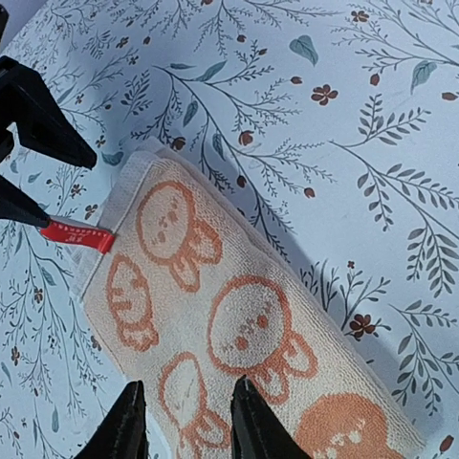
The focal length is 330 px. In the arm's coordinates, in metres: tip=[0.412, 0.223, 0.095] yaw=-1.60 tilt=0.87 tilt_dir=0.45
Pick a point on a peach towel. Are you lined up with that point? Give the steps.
Peach towel: pixel (194, 305)
Spot straight below the gripper: (253, 367)
Offset right in the image ~ -0.032 m
Offset up in the image ~ 0.034 m
Image right, in the arm's axes = (cos(yaw), sin(yaw)) = (cos(-1.60), sin(-1.60)) = (-0.029, -1.000)
Image up, in the arm's axes = (-sin(yaw), cos(yaw)) = (1.000, -0.029)
Move = offset right * image right + offset up * image up = -0.032 * (-0.029, -1.000) + 0.034 * (1.000, -0.029) = (0.035, 0.031) m
Goal = tip + move = (0.412, 0.223) + (0.035, 0.031) = (0.447, 0.254) m
Length of the move = sqrt(0.035**2 + 0.031**2) = 0.047 m
Lined up (within 0.02 m)? 0.047 >= 0.02, so no
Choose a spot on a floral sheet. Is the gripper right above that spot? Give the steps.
Floral sheet: pixel (334, 117)
Spot straight below the gripper: (253, 367)
Offset right in the image ~ 0.060 m
Offset up in the image ~ 0.140 m
Image right, in the arm's axes = (cos(yaw), sin(yaw)) = (cos(-1.60), sin(-1.60)) = (-0.029, -1.000)
Image up, in the arm's axes = (-sin(yaw), cos(yaw)) = (1.000, -0.029)
Move = offset right * image right + offset up * image up = 0.060 * (-0.029, -1.000) + 0.140 * (1.000, -0.029) = (0.138, -0.064) m
Goal = tip + move = (0.412, 0.223) + (0.138, -0.064) = (0.550, 0.159) m
Length of the move = sqrt(0.138**2 + (-0.064)**2) = 0.152 m
Lined up (within 0.02 m)? 0.152 >= 0.02, so no
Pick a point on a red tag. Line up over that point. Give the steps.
Red tag: pixel (64, 229)
Spot straight below the gripper: (253, 367)
Offset right in the image ~ -0.103 m
Offset up in the image ~ 0.080 m
Image right, in the arm's axes = (cos(yaw), sin(yaw)) = (cos(-1.60), sin(-1.60)) = (-0.029, -1.000)
Image up, in the arm's axes = (-sin(yaw), cos(yaw)) = (1.000, -0.029)
Move = offset right * image right + offset up * image up = -0.103 * (-0.029, -1.000) + 0.080 * (1.000, -0.029) = (0.083, 0.101) m
Goal = tip + move = (0.412, 0.223) + (0.083, 0.101) = (0.495, 0.324) m
Length of the move = sqrt(0.083**2 + 0.101**2) = 0.131 m
Lined up to begin with (within 0.02 m)? 0.131 >= 0.02, so no
